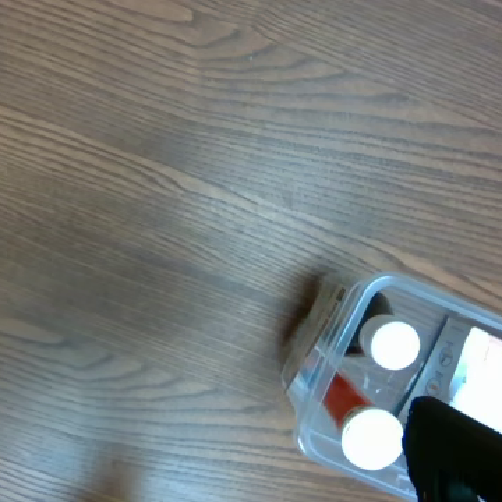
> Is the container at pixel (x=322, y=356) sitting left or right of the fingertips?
right
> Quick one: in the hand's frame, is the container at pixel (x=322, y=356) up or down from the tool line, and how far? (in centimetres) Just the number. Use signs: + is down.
11.4
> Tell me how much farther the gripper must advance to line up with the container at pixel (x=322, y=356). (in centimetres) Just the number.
15.9
